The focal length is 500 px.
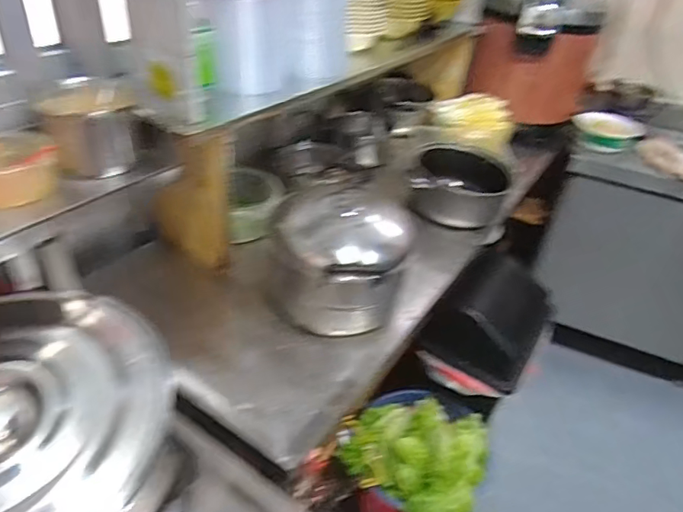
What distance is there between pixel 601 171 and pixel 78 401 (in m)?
1.699

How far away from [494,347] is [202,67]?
876mm

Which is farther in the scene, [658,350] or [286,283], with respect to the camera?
[658,350]

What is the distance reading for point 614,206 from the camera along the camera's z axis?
1.945 metres

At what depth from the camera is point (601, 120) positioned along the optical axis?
5.263 ft

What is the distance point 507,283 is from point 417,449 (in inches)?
19.66

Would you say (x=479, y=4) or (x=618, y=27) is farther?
(x=618, y=27)

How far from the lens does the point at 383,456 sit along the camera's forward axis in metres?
1.133

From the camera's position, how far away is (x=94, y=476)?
49.3 centimetres

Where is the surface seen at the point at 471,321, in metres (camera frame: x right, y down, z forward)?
(0.313, 0.159, 1.207)

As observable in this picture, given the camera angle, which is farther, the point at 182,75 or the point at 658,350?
the point at 658,350

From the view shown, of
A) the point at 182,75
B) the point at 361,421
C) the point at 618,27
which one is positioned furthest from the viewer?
the point at 618,27

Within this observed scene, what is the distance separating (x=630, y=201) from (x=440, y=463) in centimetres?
132.3

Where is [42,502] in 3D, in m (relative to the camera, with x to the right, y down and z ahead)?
(-0.288, 0.237, 0.483)

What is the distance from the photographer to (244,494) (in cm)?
61.2

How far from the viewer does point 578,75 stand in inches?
61.75

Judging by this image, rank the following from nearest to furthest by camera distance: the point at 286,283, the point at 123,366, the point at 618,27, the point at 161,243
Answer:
the point at 123,366 → the point at 286,283 → the point at 161,243 → the point at 618,27

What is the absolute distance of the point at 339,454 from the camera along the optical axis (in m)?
1.175

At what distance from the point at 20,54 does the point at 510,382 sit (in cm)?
111.9

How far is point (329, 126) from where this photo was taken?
1.399 metres

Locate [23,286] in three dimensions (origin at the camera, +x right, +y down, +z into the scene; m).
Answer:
(-0.475, 0.046, 0.749)

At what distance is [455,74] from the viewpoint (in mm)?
1571

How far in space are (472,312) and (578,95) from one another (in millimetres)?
894
